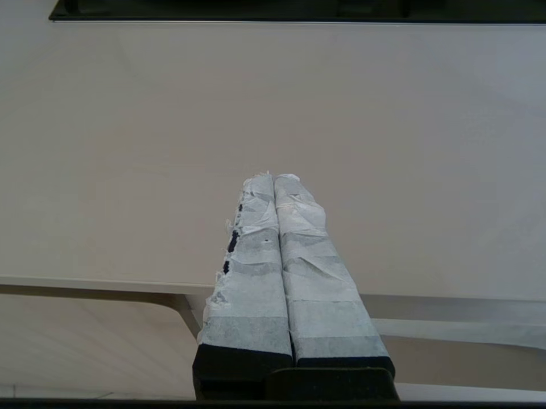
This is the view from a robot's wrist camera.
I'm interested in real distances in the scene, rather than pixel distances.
A straight line from the point at x=207, y=22 to the point at x=119, y=72 would be 109 mm long.
Of the two, the point at x=50, y=135 and the point at x=523, y=341, the one nearest the camera is the point at x=523, y=341.
Along the camera's viewing axis, the point at x=390, y=103 is 318 mm out.
As the crow flies, the point at x=50, y=135 to the point at x=133, y=289 is 158 mm.
